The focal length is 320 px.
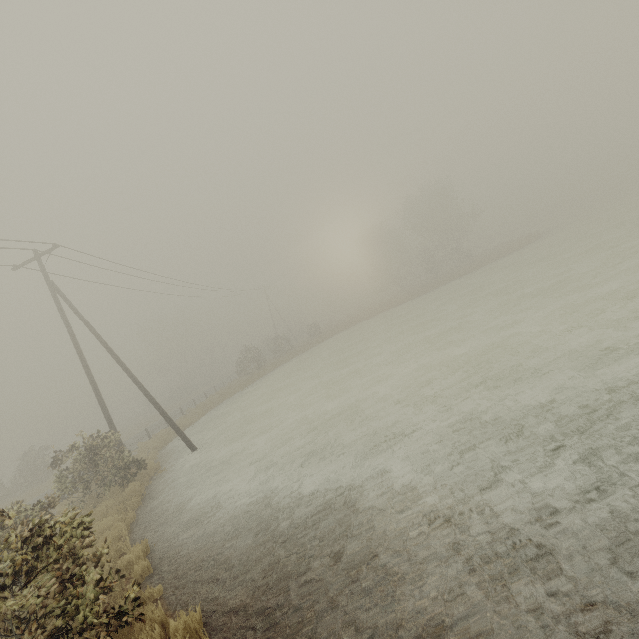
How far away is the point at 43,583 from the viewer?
13.6 feet

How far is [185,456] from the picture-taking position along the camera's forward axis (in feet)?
51.1

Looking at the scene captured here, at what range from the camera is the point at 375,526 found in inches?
199

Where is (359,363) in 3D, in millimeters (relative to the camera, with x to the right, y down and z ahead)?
(2353, 2586, 18594)

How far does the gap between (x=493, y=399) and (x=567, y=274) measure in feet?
44.3

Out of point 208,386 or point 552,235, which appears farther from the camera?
point 208,386

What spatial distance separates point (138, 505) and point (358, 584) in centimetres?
1049

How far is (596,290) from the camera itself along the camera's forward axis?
12.2 m

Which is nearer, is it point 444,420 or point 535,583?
point 535,583

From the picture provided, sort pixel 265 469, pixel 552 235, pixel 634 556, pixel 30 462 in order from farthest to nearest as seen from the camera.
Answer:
pixel 552 235, pixel 30 462, pixel 265 469, pixel 634 556

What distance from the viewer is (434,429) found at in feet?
23.9

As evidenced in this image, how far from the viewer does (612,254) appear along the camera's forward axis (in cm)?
1641

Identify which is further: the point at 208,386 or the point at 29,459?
the point at 208,386

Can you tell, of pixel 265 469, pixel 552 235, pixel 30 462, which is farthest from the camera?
pixel 552 235

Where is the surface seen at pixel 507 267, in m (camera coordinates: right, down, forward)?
(17.12, -4.77, 29.06)

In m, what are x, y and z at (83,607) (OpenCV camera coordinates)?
(-3.09, 3.78, 4.19)

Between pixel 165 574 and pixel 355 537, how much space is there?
4.27 metres

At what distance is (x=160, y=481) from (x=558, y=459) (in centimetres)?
1402

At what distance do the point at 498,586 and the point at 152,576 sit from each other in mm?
6660

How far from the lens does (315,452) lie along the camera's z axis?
905 centimetres

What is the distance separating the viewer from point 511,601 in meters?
3.20
